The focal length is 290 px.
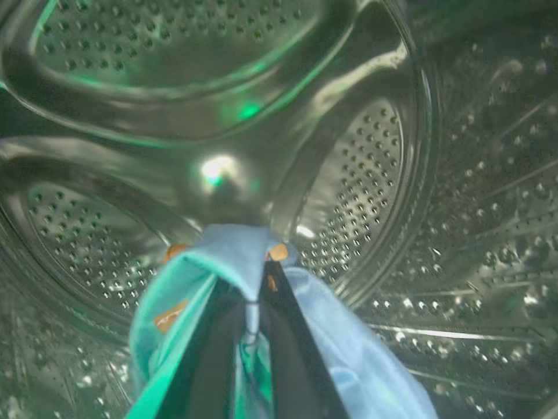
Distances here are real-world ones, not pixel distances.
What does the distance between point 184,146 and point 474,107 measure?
12.21 inches

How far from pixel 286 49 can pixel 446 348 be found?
35.6 cm

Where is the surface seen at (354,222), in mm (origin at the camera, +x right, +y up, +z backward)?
(102, -17, -393)

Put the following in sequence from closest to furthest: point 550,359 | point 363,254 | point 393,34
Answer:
point 550,359 → point 393,34 → point 363,254

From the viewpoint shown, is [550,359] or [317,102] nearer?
[550,359]

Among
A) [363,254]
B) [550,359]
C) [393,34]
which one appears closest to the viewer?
[550,359]

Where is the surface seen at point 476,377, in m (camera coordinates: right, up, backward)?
(0.190, -0.161, -0.270)

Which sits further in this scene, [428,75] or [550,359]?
[428,75]

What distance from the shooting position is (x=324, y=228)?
1.259 feet

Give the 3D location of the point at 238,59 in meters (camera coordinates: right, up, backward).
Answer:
(-0.041, 0.150, -0.288)

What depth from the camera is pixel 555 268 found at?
0.246 meters

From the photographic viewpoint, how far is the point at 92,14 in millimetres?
246

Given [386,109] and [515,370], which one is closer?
[515,370]

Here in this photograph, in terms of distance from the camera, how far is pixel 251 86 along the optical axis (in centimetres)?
30.0

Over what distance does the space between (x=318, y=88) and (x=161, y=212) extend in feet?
0.736

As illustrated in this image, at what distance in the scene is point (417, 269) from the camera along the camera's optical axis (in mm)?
377

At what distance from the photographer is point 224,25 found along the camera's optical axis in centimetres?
27.5

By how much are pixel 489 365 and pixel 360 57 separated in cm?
33.0

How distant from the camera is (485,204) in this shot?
31.3 centimetres

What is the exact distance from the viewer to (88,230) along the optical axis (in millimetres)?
320

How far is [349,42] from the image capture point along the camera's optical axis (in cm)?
30.1

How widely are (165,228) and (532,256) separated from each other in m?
0.372

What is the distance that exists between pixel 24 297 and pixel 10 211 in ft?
0.313
